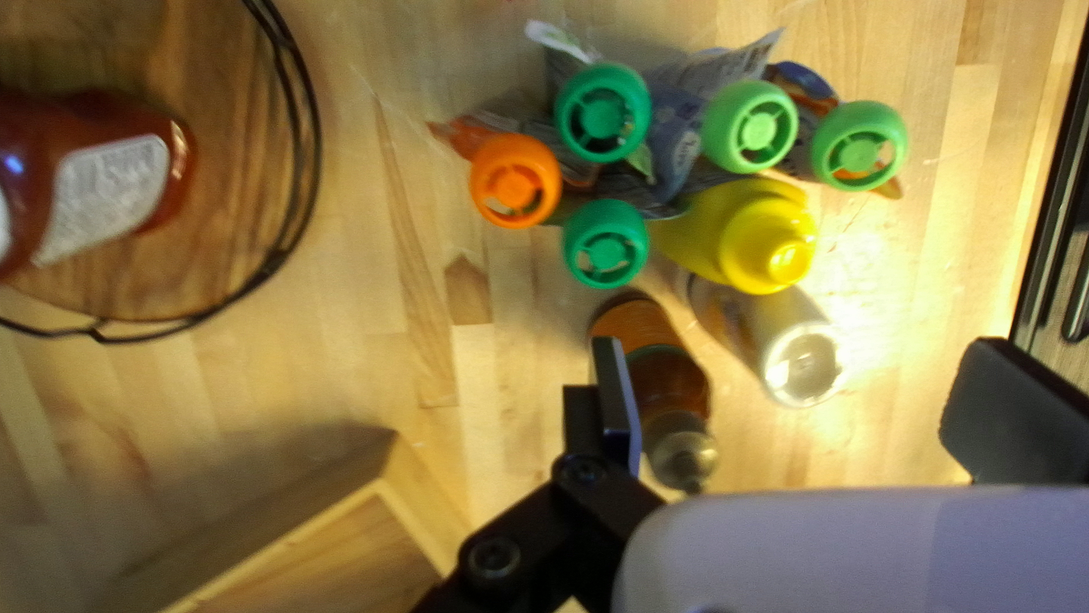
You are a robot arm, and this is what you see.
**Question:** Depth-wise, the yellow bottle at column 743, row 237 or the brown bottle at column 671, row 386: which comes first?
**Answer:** The yellow bottle

